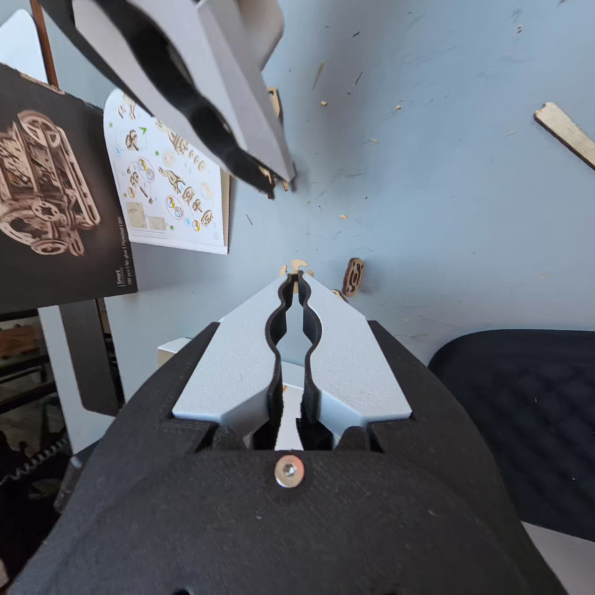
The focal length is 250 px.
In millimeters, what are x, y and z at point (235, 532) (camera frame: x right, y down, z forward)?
(-11, 40, 43)

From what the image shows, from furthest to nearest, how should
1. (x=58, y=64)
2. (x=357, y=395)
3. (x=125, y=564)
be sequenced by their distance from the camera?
1. (x=58, y=64)
2. (x=357, y=395)
3. (x=125, y=564)

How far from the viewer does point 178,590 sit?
0.037 metres

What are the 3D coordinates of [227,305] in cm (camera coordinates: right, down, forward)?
(-7.0, 0.8, 25.1)

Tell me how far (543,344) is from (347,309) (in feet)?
0.434

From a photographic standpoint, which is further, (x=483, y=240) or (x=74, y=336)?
(x=74, y=336)

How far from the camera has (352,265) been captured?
175 mm

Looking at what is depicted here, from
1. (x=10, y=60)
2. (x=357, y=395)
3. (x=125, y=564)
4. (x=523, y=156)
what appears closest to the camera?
(x=125, y=564)

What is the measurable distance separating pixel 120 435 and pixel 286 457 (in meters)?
0.041

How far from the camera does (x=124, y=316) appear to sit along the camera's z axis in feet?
1.039

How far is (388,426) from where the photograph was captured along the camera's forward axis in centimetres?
6.2

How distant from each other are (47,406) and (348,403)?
2.948 meters

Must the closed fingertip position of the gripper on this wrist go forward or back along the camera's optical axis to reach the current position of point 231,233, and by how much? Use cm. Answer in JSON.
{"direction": "forward", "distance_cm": 8.2}

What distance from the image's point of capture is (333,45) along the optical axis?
17.6 cm

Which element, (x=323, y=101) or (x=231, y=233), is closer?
(x=323, y=101)

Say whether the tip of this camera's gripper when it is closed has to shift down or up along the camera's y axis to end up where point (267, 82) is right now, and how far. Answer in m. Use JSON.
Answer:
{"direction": "up", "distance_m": 0.156}

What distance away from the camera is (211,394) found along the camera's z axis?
0.229 ft

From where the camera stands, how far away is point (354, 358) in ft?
0.263

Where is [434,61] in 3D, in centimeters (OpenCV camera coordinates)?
(8.5, -14.7, 15.5)

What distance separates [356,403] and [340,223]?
6.10 inches

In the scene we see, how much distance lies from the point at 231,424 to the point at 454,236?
17.5cm

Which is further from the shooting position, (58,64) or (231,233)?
(58,64)

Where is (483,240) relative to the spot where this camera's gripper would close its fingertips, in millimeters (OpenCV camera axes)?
(120, -23, 8)

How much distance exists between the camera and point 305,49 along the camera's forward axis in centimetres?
18.3

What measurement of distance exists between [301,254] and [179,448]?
0.172 m

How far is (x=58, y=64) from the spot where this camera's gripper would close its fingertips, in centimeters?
39.8

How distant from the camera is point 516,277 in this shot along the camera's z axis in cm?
15.7
